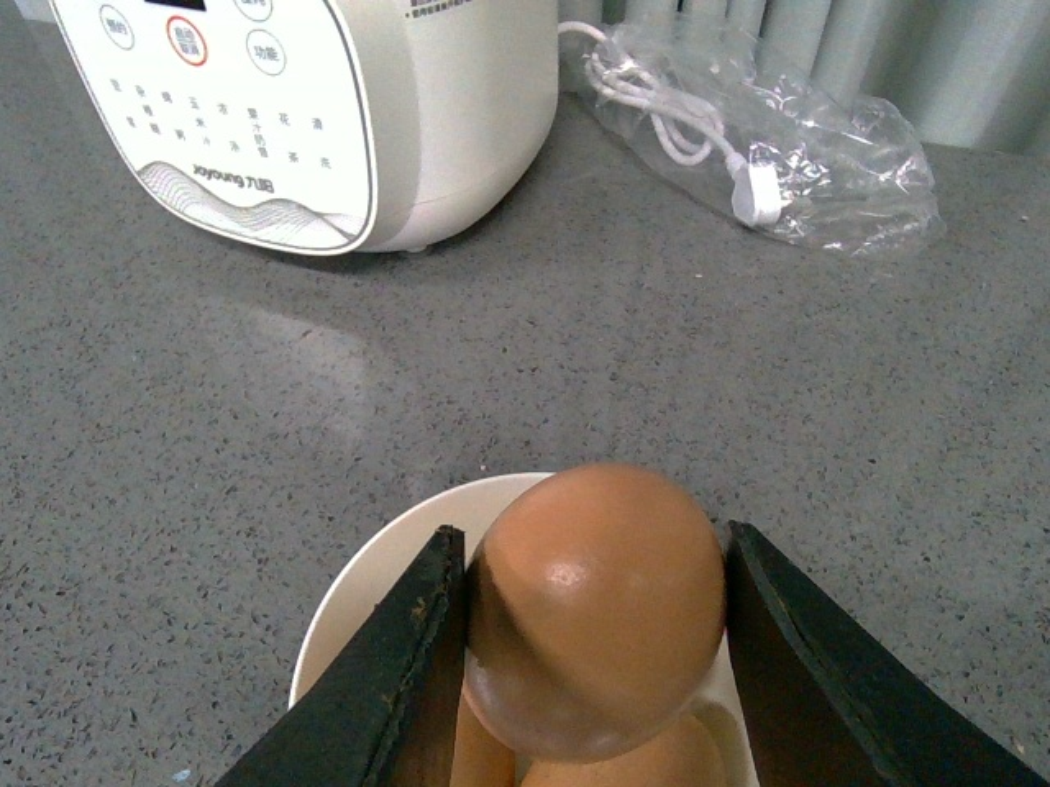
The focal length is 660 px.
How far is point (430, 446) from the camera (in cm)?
26.2
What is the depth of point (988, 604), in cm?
21.7
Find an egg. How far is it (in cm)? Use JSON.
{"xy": [596, 581], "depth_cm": 8.9}
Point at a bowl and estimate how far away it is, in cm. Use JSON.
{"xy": [468, 507], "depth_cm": 19.0}
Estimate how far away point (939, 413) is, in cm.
27.6
